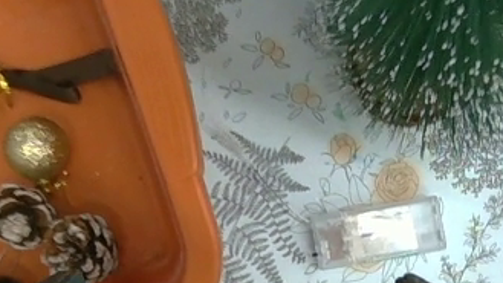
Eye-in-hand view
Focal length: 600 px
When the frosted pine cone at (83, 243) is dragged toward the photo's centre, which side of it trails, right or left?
left
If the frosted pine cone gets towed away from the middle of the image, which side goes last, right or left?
right
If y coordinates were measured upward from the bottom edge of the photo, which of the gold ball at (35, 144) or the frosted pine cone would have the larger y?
the gold ball
